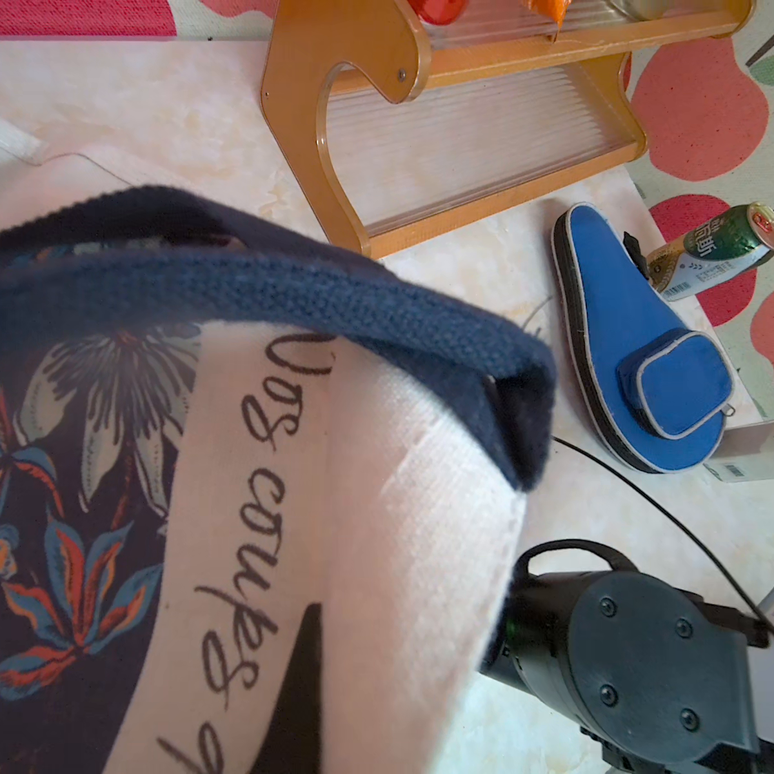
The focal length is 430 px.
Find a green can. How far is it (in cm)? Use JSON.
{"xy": [729, 243], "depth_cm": 45.2}
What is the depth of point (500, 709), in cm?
33.0
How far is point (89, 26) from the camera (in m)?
0.404
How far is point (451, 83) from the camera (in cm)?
28.4
